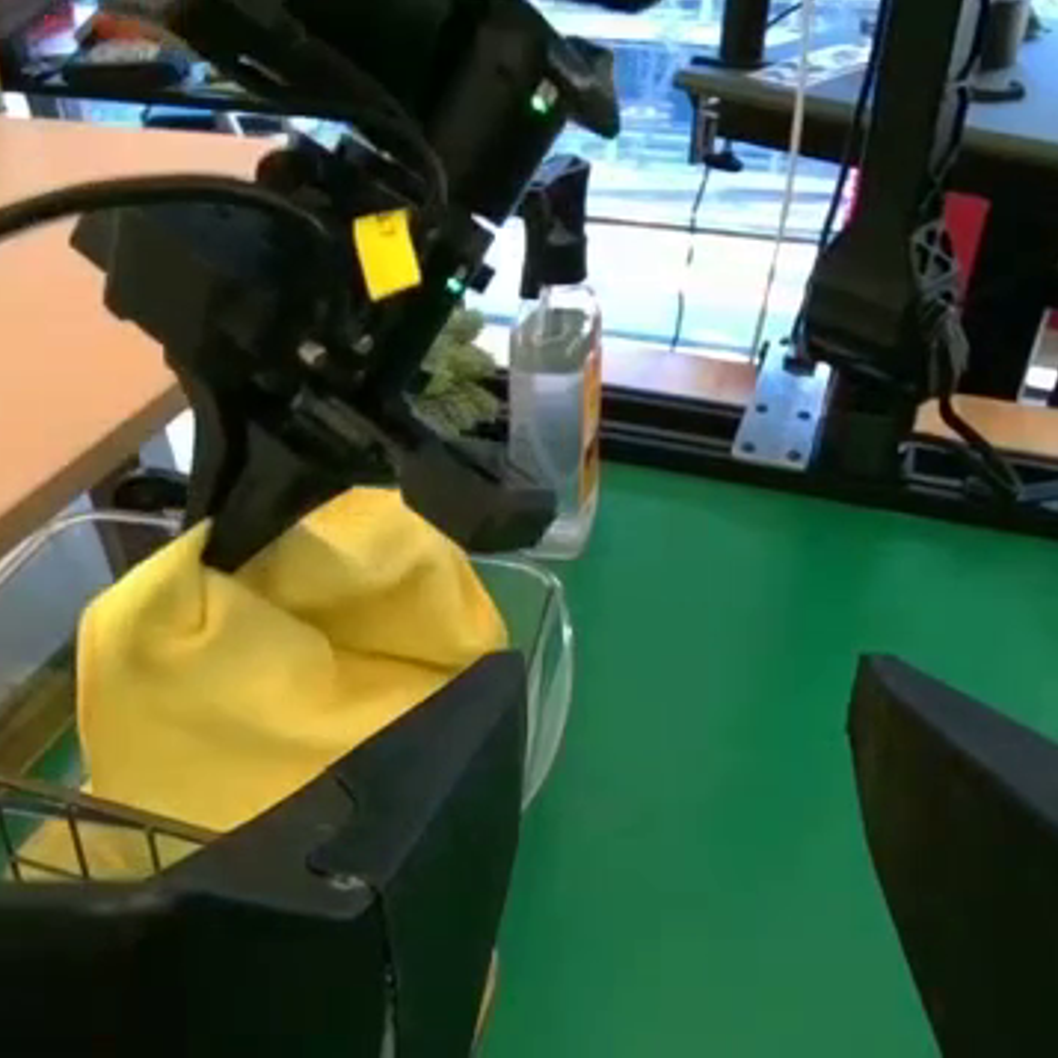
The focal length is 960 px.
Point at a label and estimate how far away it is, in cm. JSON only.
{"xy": [383, 241], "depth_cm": 25.7}
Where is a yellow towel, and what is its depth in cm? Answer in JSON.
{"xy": [253, 668], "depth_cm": 32.4}
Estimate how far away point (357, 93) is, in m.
0.248
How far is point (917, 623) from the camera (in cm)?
53.7
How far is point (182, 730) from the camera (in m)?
0.314
